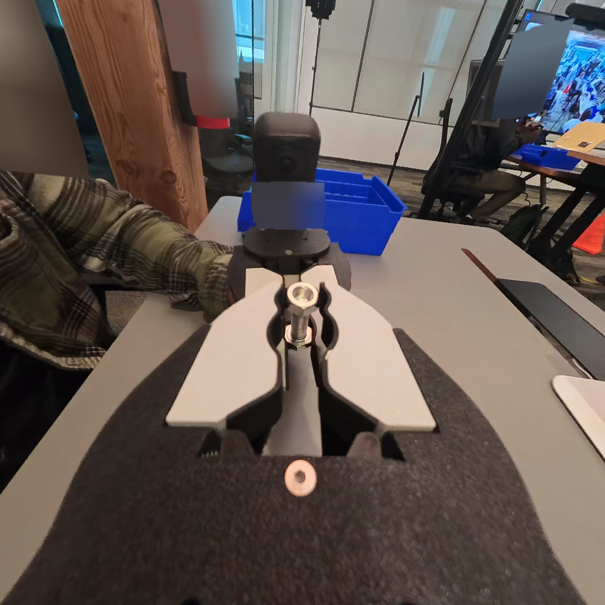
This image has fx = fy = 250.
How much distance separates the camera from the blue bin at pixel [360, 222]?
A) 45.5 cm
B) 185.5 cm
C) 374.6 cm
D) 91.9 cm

A) 45.5 cm

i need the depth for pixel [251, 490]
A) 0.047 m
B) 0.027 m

A) 0.047 m

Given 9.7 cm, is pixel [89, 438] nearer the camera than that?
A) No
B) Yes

A) No

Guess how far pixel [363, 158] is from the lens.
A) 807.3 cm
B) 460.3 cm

B) 460.3 cm

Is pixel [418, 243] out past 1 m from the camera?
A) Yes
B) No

B) No

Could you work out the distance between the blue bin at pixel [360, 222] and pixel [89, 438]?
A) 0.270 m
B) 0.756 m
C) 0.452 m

C) 0.452 m

